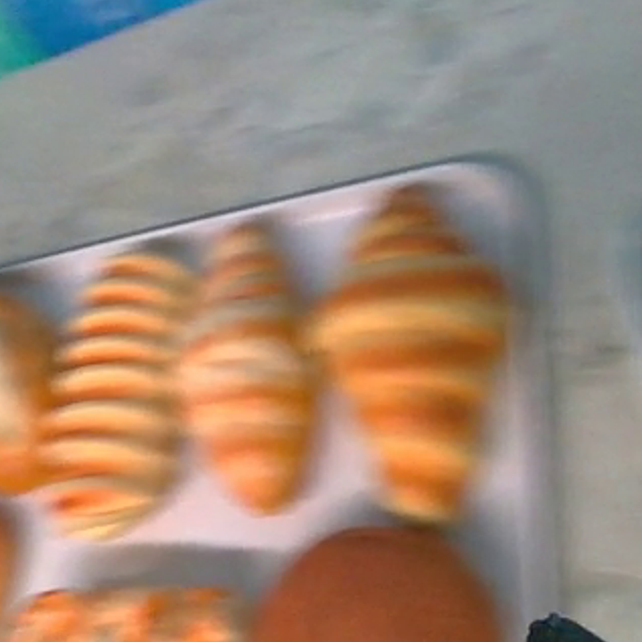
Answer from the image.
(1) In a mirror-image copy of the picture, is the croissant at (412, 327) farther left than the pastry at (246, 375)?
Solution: Yes.
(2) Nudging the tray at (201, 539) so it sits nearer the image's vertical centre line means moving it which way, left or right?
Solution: Right.
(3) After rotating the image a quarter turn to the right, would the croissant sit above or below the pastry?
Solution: Below.
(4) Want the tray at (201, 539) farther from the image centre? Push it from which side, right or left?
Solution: Right.
